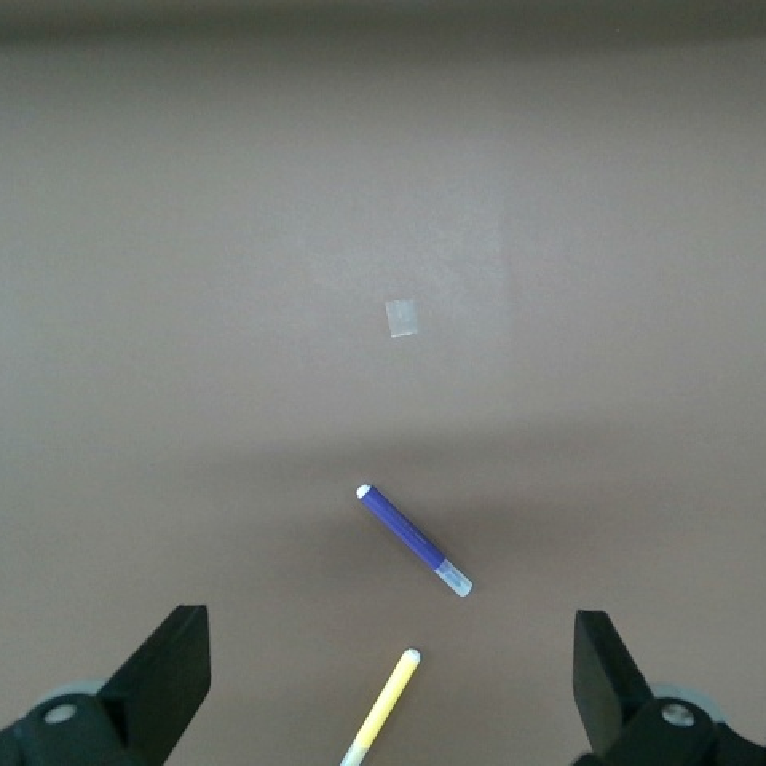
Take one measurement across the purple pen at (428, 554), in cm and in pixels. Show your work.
Real span ≈ 13.4 cm
Edge pixels: (360, 486), (466, 592)
Span in pixels = √((466 − 360)² + (592 − 486)²) = 150 px
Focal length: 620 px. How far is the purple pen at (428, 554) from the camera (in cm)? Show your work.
Distance from the camera = focal length × real span / span in pixels = 620 × 13.4 / 150 = 55.4 cm
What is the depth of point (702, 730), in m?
0.100
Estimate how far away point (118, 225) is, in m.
0.513
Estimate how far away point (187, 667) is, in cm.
13.7
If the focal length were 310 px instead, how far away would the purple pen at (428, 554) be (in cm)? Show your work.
Distance from the camera = focal length × real span / span in pixels = 310 × 13.4 / 150 = 27.7 cm
